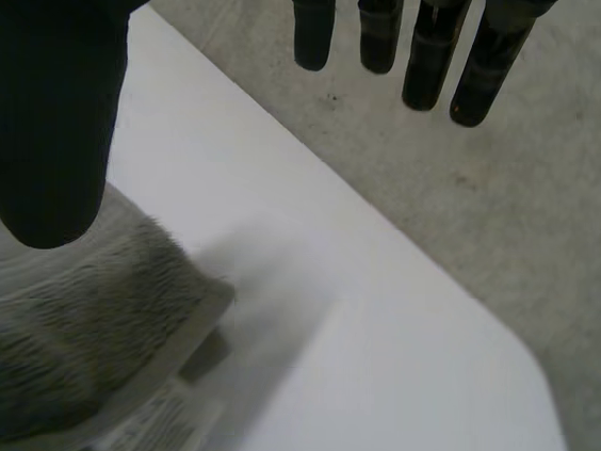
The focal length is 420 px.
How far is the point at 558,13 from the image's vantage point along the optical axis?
45.8 centimetres

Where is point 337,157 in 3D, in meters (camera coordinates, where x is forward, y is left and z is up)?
(0.599, -0.053, 0.098)

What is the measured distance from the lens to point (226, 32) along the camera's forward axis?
60.4 cm

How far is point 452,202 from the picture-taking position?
560 mm

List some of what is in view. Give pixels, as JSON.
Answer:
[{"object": "white label", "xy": [159, 427]}]

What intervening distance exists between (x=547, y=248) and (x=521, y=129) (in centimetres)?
15.6

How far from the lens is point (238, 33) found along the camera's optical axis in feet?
1.96

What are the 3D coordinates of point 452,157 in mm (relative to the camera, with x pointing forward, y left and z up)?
(543, -198, 89)

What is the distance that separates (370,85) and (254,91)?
174 millimetres

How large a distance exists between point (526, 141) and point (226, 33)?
436 mm

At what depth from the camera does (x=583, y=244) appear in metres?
0.52

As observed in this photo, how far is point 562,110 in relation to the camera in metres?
0.48

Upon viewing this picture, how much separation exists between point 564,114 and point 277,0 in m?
0.39

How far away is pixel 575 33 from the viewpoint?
458 millimetres

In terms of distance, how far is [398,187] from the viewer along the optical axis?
58.0 cm
